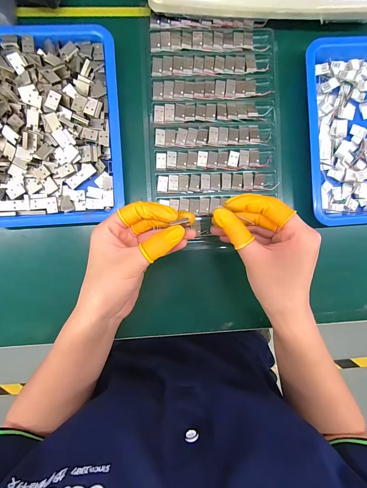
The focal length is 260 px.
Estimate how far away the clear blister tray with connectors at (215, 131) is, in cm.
30.9
